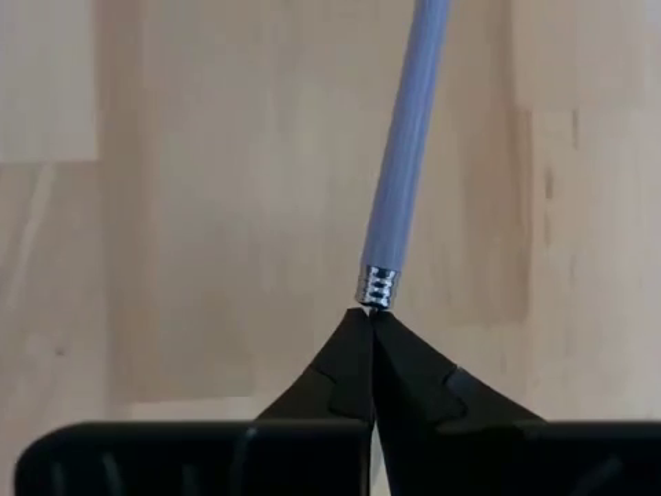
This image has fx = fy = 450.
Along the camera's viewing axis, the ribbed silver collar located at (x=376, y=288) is 0.099 metres out.
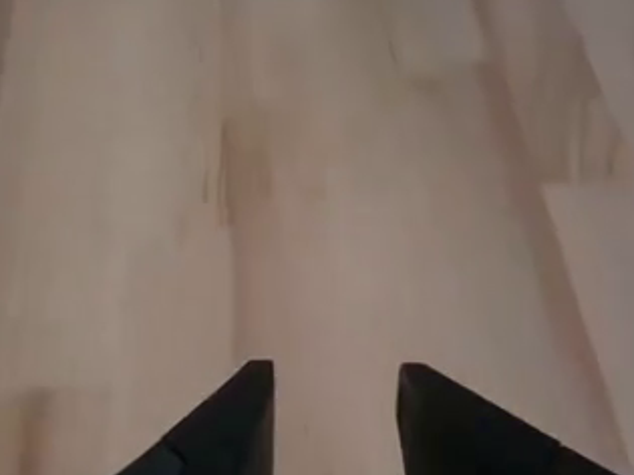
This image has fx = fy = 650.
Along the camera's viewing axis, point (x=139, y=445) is 0.228 metres out.
